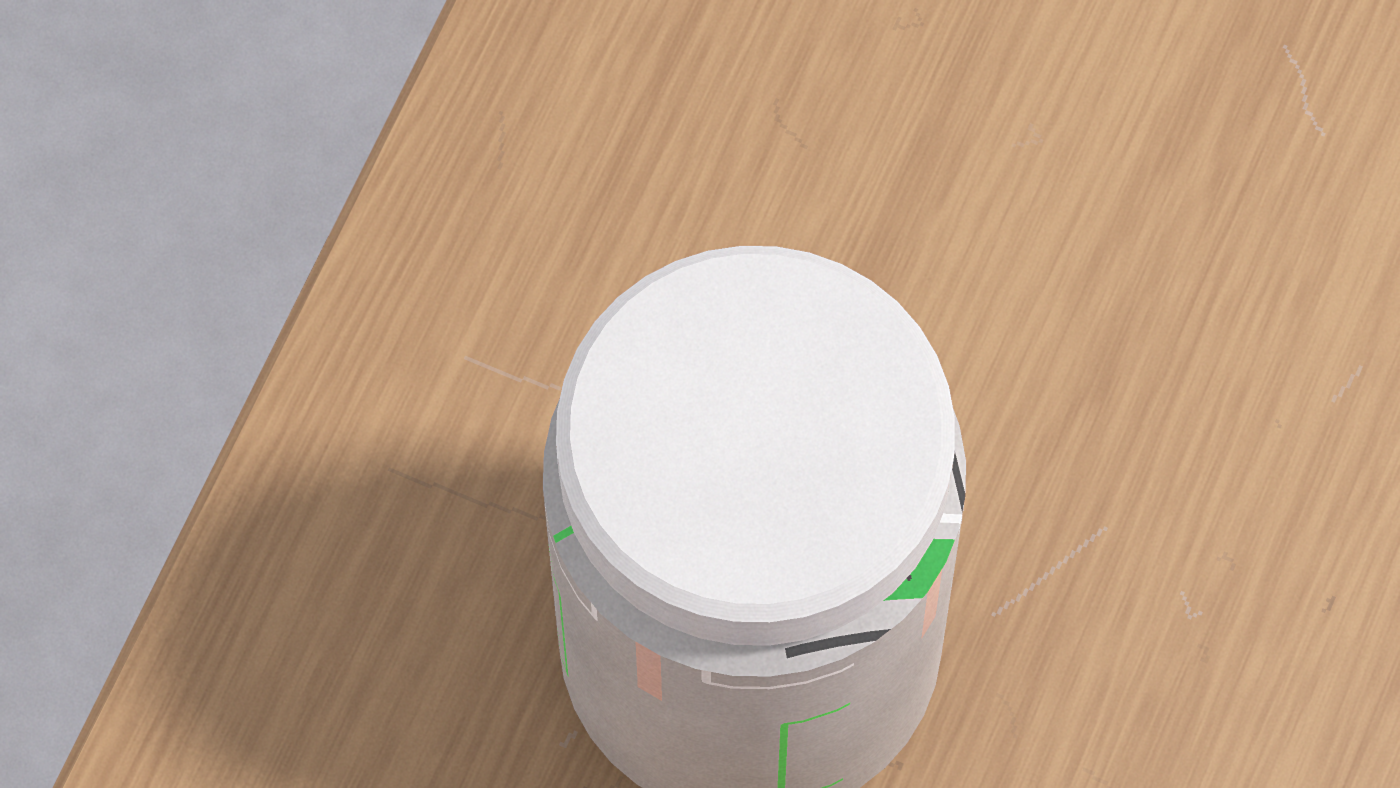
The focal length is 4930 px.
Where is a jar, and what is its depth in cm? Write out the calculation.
Pixel: (753, 523)
Edge pixels: (546, 517), (961, 517)
Apparent size = 961 − 546 = 415 px
Real size ≈ 5.9 cm
Depth = focal length × real size ÷ apparent size = 4930 × 5.9 ÷ 415 = 70.1 cm
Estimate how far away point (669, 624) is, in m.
0.687
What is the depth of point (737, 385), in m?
0.686
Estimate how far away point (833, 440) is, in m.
0.684
